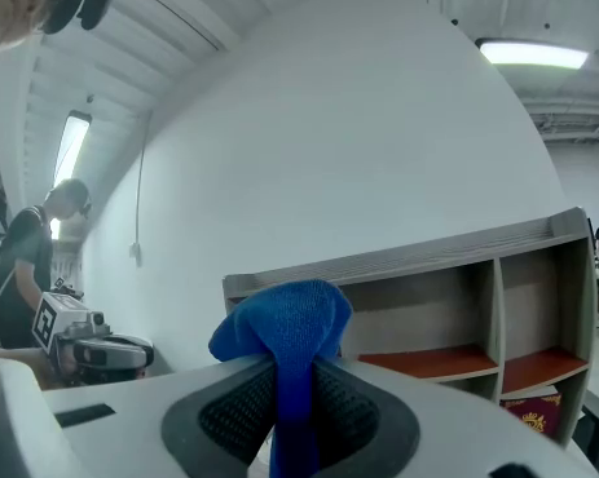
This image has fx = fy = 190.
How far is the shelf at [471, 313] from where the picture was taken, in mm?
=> Around 360 millimetres
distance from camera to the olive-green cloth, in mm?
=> No olive-green cloth visible
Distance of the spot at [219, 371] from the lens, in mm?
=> Around 74 millimetres
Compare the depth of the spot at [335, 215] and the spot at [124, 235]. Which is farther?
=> The spot at [124, 235]
